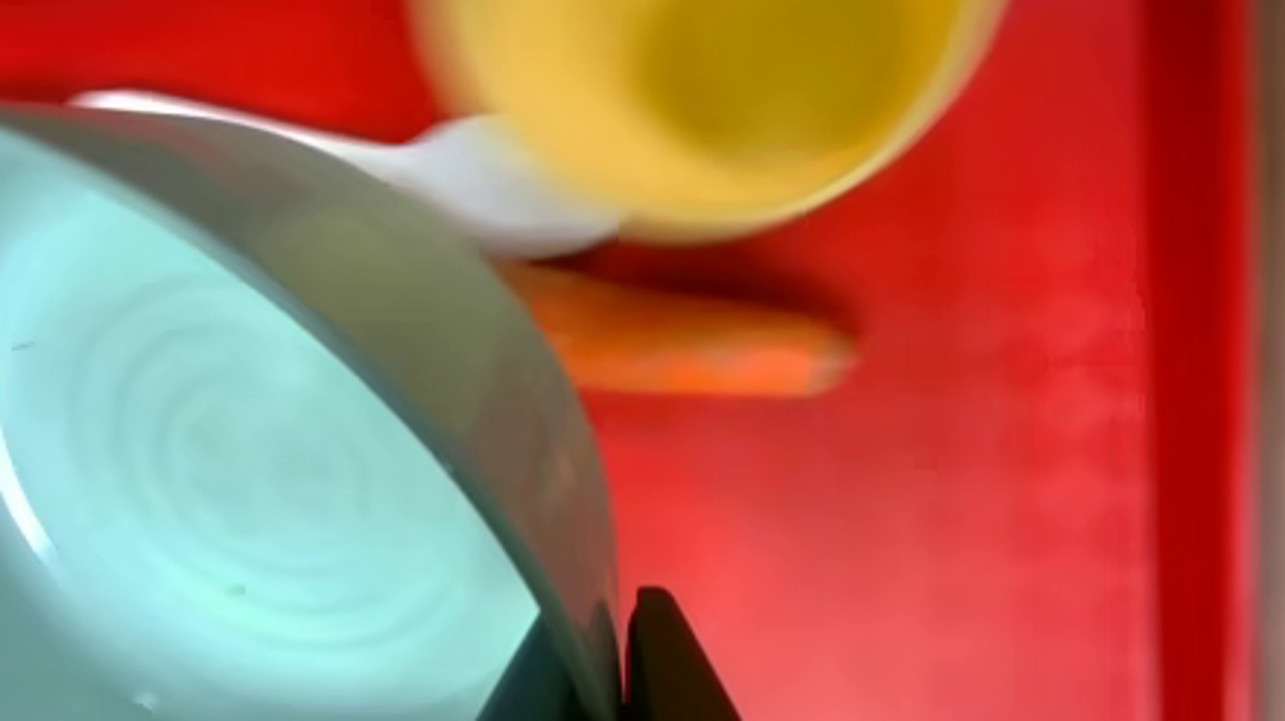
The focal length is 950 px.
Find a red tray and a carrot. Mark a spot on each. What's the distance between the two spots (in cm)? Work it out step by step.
Red tray: at (947, 541), depth ≈ 20.4 cm
Carrot: at (641, 340), depth ≈ 19.8 cm
Gap in the image plane ≈ 7.9 cm
Depth gap = 20.4 - 19.8 = 0.6 cm
Straight-line distance = √(gap in the image plane² + depth gap²) = √(7.9² + 0.6²) = 7.9 cm
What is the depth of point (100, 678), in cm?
13.0
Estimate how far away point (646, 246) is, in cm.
21.8
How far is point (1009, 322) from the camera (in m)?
0.194
